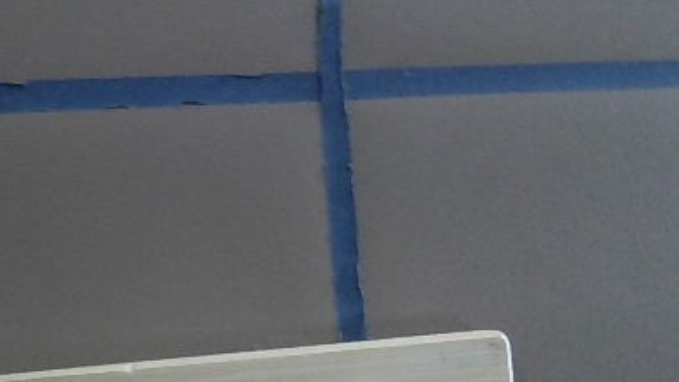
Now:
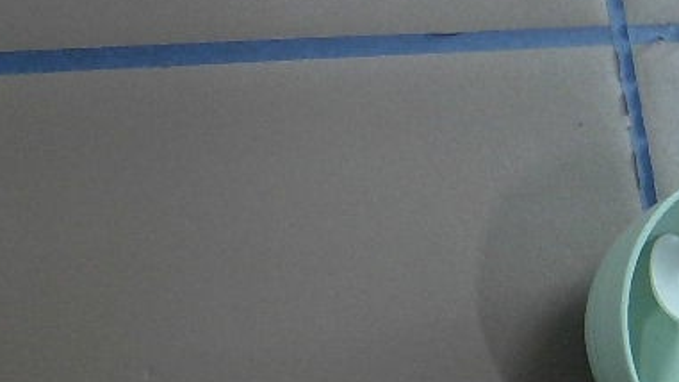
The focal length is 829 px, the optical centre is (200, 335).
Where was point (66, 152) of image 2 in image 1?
[667, 187]
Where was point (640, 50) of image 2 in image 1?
out of view
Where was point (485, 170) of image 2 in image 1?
out of view
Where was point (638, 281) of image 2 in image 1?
out of view
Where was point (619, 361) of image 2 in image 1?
out of view
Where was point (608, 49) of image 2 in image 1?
out of view
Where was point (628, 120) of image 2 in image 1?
out of view
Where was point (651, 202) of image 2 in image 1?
out of view
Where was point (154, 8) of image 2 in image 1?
out of view
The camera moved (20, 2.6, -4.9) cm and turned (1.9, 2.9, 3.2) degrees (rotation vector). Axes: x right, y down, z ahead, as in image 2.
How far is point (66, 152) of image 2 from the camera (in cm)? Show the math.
Match in image 1: (667, 187)
Lens distortion: small
With the camera's turn undone = (667, 187) rotated by (-1.9, -2.9, -3.2) degrees = (603, 195)
Disparity in x = 603 - 66 = 537 px
Pixels from centre = 603 - 200 = 403 px
Depth = (focal length × move right - pixels from centre × move ahead) / disparity = (829 × 20 - 403 × (-4.9)) / 537 = (16580 - (-1974.7)) / 537 = 18554.7 / 537 = 34.6 cm
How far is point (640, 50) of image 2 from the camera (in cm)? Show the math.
Match in image 1: out of view, so can't triangulate
Estimated depth ≈ 41.6 cm
